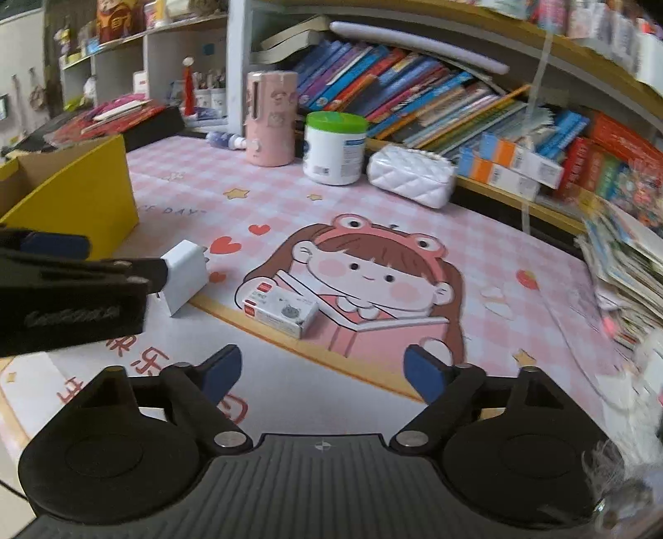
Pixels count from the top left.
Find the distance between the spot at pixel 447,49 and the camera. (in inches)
The camera is 15.4 in from the spot at pixel 447,49.

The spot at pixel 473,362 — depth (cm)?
That's 23.6 cm.

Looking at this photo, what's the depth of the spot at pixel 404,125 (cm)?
About 52.7 cm from the camera.

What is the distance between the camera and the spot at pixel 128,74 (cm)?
89.8 cm from the camera.

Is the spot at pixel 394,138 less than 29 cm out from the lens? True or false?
False

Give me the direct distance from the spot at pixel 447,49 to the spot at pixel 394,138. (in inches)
About 8.4 in apart.

